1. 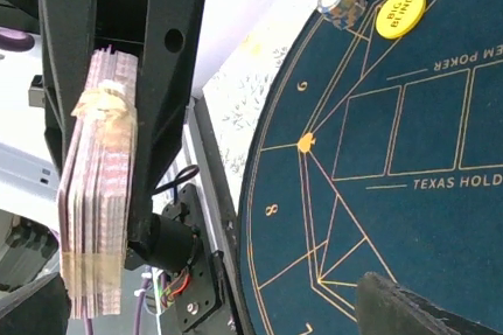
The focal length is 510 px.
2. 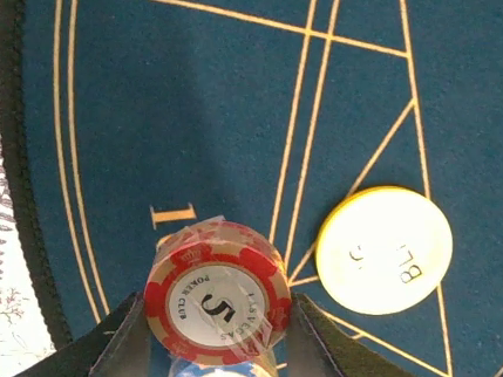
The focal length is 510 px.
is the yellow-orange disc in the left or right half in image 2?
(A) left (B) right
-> B
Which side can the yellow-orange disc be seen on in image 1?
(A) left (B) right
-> B
